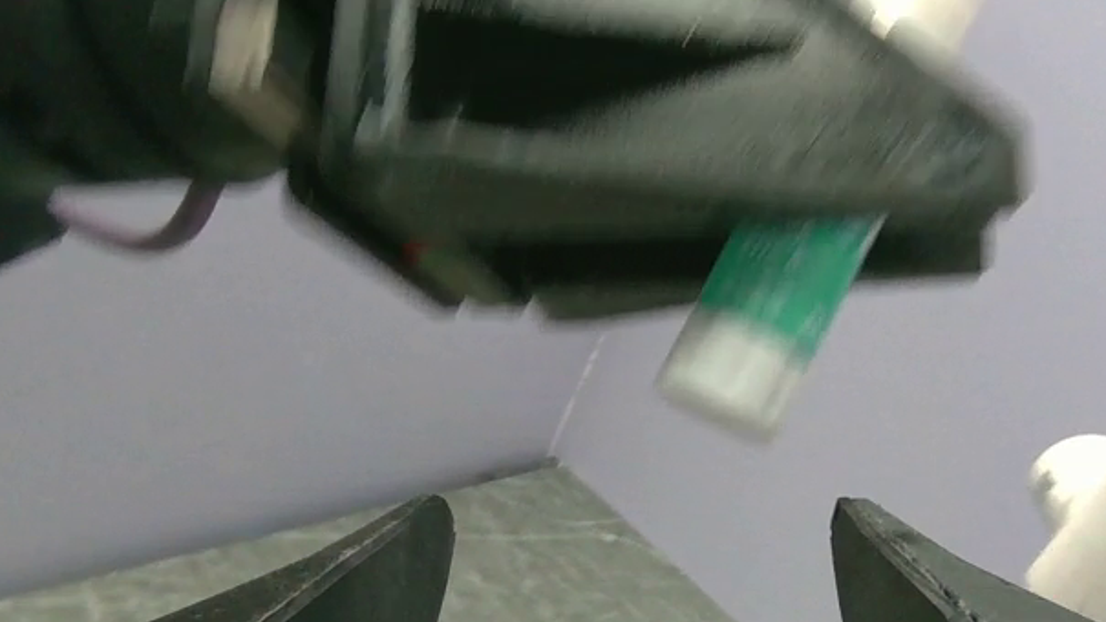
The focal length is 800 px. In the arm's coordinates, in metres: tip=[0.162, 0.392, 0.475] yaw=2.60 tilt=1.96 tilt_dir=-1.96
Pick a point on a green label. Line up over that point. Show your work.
Green label: at (790, 264)
Spot straight below the gripper: (641, 514)
Offset right in the picture ≈ 0.003 m
Offset up in the picture ≈ -0.020 m (measured parallel to the ground, though from here the point appears above the landing spot)
Picture right, in the arm's axes = (cos(yaw), sin(yaw)) = (cos(2.60), sin(2.60)) = (-0.857, 0.516)
Picture up, in the arm's axes = (-sin(yaw), cos(yaw)) = (-0.516, -0.857)
Move = offset right · picture right + offset up · picture up = 0.003 · (-0.857, 0.516) + (-0.020) · (-0.516, -0.857) = (0.008, 0.019) m
Target = tip + move = (0.162, 0.392) + (0.008, 0.019) = (0.170, 0.411) m
Length of the move = √(0.008² + 0.019²) = 0.021 m
Lined up before moving (within 0.02 m)? 0.021 ≥ 0.02, so no
